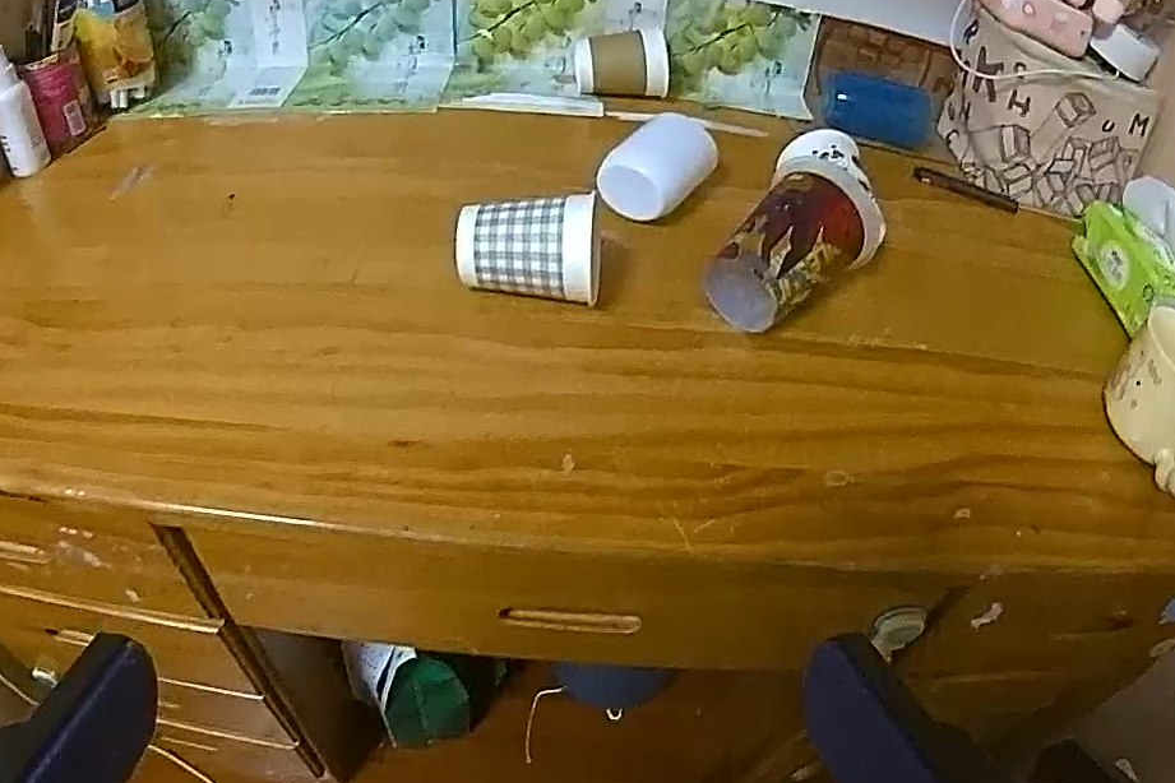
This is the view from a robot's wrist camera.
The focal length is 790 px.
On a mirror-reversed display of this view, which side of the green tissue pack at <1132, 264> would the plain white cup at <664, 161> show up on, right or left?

right

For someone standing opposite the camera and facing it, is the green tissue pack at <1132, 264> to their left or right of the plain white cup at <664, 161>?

left

